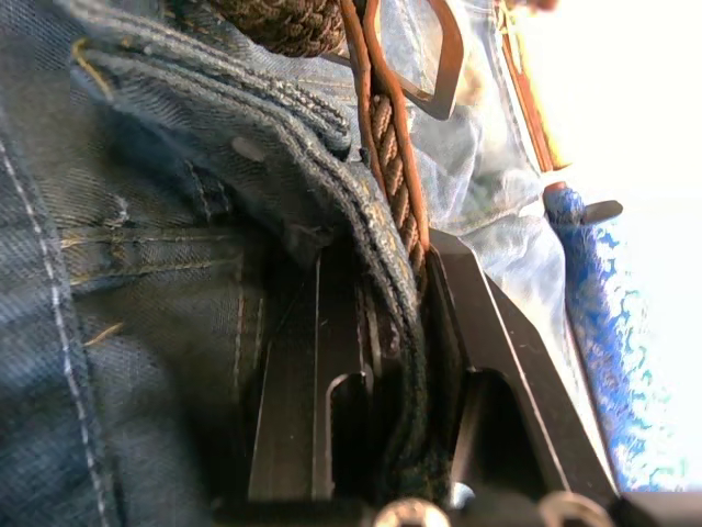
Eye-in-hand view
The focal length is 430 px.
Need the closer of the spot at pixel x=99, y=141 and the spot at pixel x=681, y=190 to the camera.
the spot at pixel x=99, y=141
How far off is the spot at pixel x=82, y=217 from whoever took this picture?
3 inches
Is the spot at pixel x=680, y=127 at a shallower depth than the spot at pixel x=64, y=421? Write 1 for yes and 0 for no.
0
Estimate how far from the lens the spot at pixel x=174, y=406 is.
3 inches
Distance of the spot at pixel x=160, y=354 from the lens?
3 inches
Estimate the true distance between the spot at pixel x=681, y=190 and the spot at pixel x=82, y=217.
25 inches
